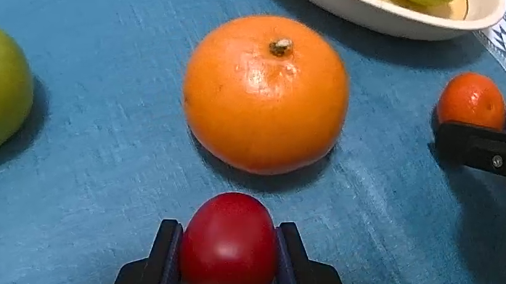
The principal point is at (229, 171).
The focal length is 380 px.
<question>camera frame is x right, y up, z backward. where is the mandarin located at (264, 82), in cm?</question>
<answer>(1.0, 1.6, -11.3)</answer>
